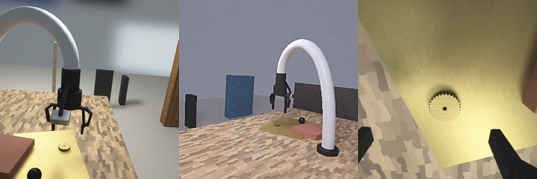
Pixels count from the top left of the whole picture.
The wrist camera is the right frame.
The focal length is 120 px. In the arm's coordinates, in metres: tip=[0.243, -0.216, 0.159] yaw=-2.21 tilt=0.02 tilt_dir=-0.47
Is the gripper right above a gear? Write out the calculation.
Gear: at (444, 102)
Spot straight below the gripper: (436, 96)
Error right in the image ≈ 0.012 m
Error up in the image ≈ -0.009 m
Image right, in the arm's axes = (cos(yaw), sin(yaw)) = (cos(-2.21), sin(-2.21)) = (-0.597, -0.803)
Image up, in the arm's axes = (-sin(yaw), cos(yaw)) = (0.803, -0.597)
Move = error right · image right + error up · image up = 0.012 · (-0.597, -0.803) + (-0.009) · (0.803, -0.597) = (-0.014, -0.004) m
Target = tip + move = (0.243, -0.216) + (-0.014, -0.004) = (0.229, -0.220) m
Length of the move = √((-0.014)² + (-0.004)²) = 0.015 m
Lined up (within 0.02 m)? 0.015 < 0.02, so yes
